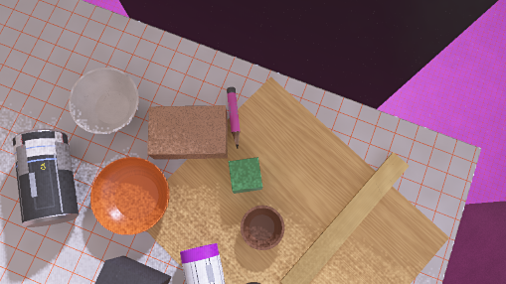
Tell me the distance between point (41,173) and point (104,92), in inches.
6 inches.
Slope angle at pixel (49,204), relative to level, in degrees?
28 deg.
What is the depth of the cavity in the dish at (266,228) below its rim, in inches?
1 inch.
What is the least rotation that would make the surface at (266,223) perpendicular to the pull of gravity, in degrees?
1 deg.
